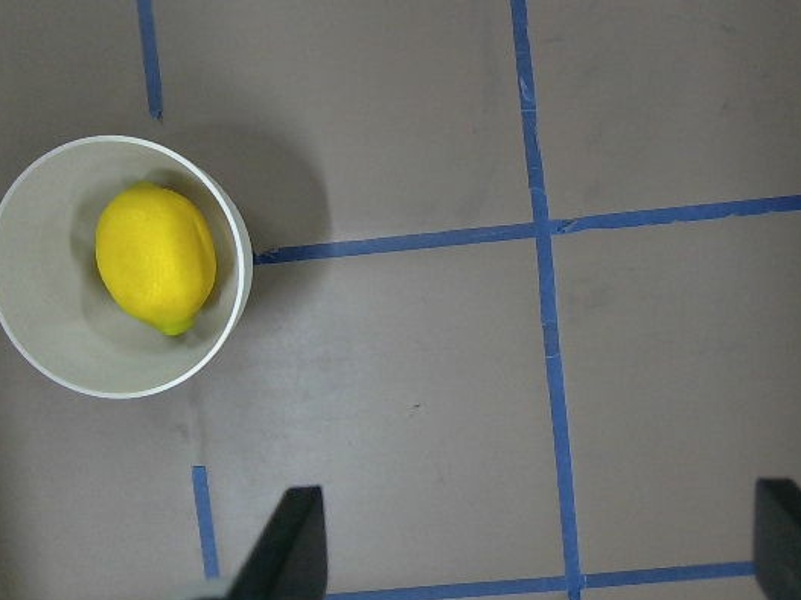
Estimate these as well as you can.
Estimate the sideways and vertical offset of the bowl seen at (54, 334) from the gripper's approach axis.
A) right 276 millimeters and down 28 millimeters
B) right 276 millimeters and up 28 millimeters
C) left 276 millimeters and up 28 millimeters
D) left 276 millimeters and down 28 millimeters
D
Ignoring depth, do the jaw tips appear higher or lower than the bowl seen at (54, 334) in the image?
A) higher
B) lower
B
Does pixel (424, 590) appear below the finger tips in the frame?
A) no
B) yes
B
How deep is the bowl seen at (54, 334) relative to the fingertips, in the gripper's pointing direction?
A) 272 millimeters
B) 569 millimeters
A
